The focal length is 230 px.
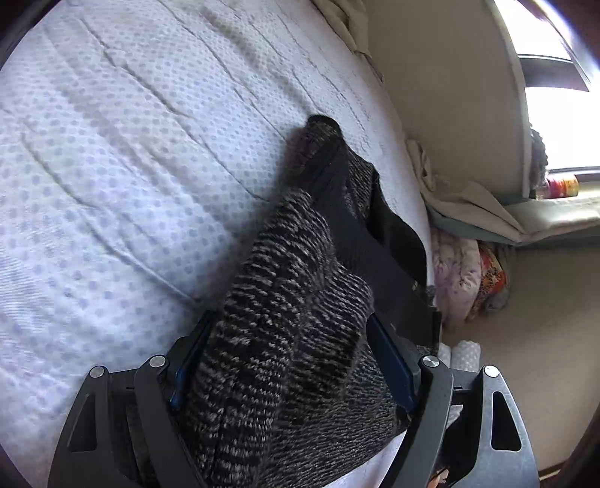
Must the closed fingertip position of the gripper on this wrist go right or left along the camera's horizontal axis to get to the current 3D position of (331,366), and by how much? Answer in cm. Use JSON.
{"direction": "right", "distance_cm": 2.0}

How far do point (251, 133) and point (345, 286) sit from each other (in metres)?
0.111

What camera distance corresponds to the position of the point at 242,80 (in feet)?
0.417

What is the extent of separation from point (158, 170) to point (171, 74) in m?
0.064

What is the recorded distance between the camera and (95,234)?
0.061 meters

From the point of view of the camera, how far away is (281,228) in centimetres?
9.3

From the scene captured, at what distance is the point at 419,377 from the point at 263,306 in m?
0.061

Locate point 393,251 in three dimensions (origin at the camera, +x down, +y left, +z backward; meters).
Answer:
(-0.004, -0.116, -0.249)

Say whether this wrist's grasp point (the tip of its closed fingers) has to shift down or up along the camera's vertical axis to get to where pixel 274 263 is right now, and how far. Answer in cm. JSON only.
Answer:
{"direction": "up", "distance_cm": 3.2}

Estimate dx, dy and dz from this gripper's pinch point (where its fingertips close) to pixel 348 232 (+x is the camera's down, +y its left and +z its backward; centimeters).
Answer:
(-4.9, -3.5, -1.4)

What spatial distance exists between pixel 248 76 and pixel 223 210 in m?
0.112

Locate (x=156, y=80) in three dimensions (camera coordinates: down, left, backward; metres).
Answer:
(-0.092, 0.072, -0.079)

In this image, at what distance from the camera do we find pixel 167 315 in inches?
3.22

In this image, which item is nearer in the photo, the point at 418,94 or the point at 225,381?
the point at 225,381

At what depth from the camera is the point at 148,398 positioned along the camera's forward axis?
0.049 m

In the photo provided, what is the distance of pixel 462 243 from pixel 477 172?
0.995 feet

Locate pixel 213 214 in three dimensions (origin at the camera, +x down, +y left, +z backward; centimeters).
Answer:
(-2.0, 3.9, -10.7)

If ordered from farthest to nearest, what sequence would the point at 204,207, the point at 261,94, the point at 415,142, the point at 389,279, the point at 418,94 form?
1. the point at 415,142
2. the point at 418,94
3. the point at 389,279
4. the point at 261,94
5. the point at 204,207

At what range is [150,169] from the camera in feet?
0.269

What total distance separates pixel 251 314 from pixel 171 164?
76mm

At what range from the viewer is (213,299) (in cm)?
10.3

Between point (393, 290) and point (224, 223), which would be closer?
point (224, 223)

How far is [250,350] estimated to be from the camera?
6.9 centimetres

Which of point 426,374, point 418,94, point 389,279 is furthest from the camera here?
point 418,94

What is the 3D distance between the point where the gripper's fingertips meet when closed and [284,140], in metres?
0.123

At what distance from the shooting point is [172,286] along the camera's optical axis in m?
0.086

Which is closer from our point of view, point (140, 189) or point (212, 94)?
point (140, 189)
